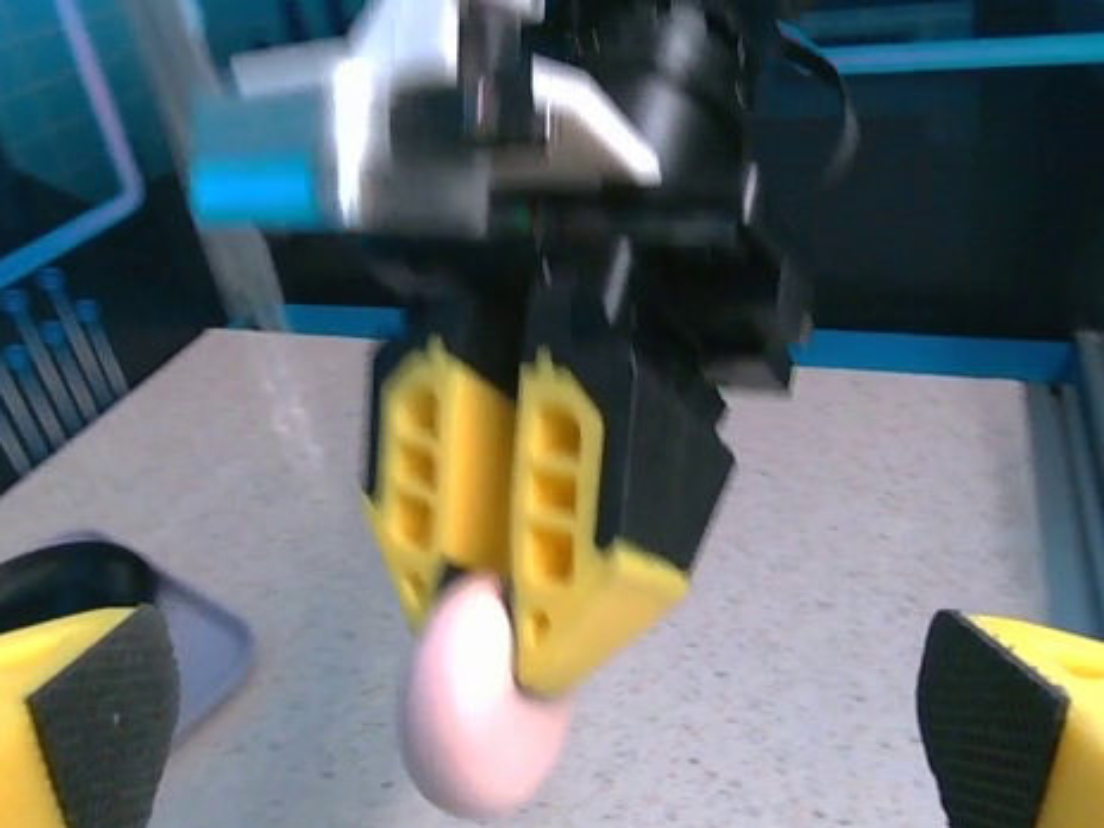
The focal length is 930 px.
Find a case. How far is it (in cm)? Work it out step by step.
Location: (477, 714)
Opposite edges: (424, 632), (527, 800)
Apparent span = √((527 − 424)² + (800 − 632)²) = 197 px
Physical span ≈ 3.9 cm
Depth = focal length × physical span / apparent span = 930 × 3.9 / 197 = 18.4 cm
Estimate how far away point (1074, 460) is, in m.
0.566
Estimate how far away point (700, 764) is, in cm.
41.6
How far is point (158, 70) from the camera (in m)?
0.811
